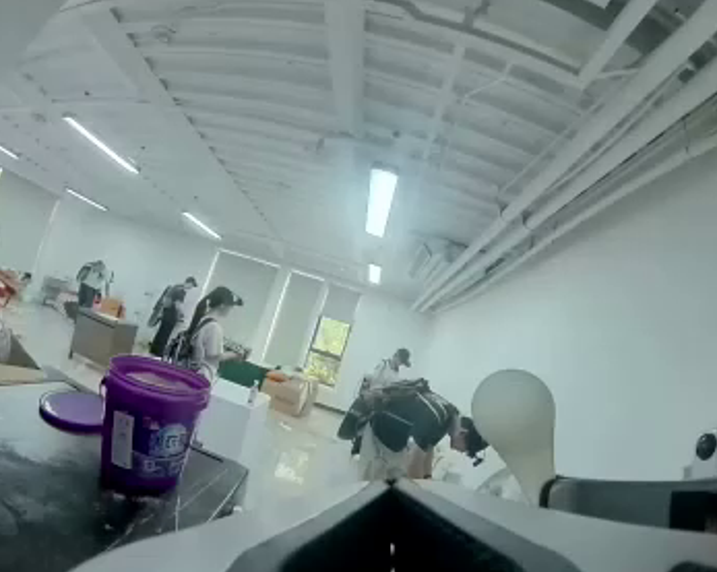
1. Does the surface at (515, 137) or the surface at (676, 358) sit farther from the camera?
the surface at (515, 137)
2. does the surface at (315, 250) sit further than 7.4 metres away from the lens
no
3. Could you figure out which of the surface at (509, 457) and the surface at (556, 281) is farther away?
the surface at (556, 281)
